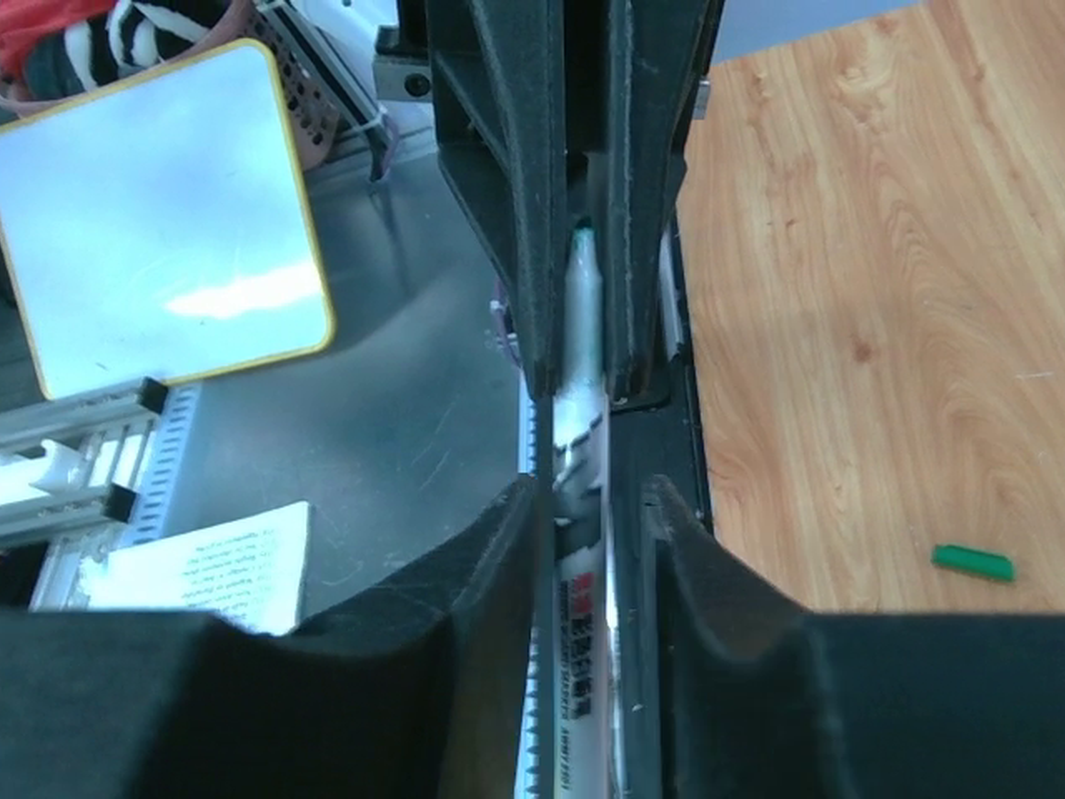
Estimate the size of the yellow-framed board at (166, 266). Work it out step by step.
Physical size ≈ 28.1 cm
Opposite edges: (120, 80), (194, 379)
Size in pixels = √((194 - 120)² + (379 - 80)²) = 308 px
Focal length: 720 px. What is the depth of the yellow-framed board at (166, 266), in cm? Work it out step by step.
Distance = focal length · physical size / size in pixels = 720 · 28.1 / 308 = 65.7 cm
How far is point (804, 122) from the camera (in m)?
0.604
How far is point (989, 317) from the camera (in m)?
0.470
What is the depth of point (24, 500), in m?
0.630
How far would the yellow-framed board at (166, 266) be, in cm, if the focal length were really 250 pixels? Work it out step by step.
Distance = focal length · physical size / size in pixels = 250 · 28.1 / 308 = 22.8 cm
